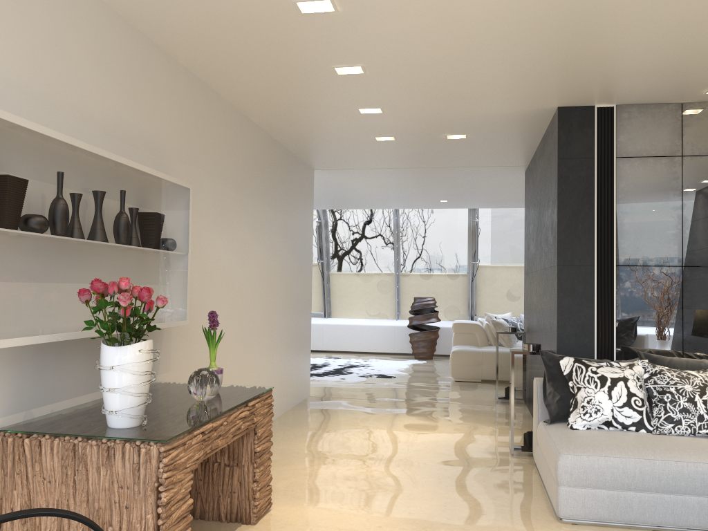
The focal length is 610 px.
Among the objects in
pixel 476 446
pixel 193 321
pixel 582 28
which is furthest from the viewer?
pixel 476 446

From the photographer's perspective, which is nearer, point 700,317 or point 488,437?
point 700,317

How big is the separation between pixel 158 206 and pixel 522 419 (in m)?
3.38

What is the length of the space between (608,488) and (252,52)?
3.47 metres

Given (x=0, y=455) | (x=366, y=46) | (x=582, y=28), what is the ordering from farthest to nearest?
(x=366, y=46) → (x=582, y=28) → (x=0, y=455)

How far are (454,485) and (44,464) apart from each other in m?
2.76

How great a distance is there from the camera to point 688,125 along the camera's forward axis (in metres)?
4.88

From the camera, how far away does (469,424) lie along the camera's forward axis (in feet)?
20.7

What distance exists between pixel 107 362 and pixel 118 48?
6.12ft

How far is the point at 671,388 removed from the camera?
4.08 m

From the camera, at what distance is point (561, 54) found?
395 centimetres

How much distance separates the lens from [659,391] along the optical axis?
411 centimetres

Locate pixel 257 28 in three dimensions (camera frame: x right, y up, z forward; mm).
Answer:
(-570, 1404, 3626)

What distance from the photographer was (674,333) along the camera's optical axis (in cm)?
483

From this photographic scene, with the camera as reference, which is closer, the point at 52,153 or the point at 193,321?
the point at 52,153

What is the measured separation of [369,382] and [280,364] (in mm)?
2731

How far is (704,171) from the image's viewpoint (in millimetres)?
4839

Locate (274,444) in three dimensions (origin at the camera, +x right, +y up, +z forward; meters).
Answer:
(-0.69, -1.56, 5.37)

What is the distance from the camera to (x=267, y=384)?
242 inches

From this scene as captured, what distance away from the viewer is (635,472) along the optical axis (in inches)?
140

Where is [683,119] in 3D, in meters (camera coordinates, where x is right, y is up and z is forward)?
(2.62, 1.16, 4.88)

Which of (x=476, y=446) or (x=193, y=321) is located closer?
(x=193, y=321)

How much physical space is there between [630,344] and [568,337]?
0.48 m
